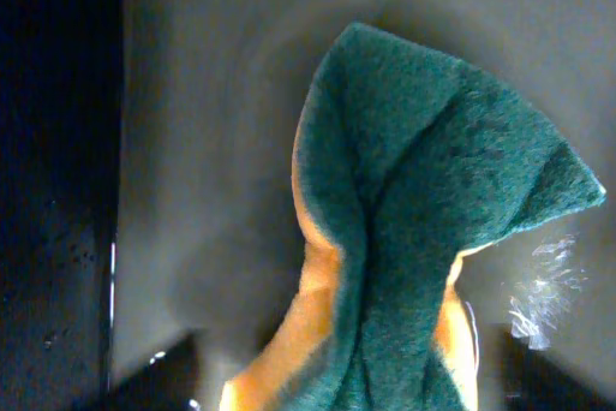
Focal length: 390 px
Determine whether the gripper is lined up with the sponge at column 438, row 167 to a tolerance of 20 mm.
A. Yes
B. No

B

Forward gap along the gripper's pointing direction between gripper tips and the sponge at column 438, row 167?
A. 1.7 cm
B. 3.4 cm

A

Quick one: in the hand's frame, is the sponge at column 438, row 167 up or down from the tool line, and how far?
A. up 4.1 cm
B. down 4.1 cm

A

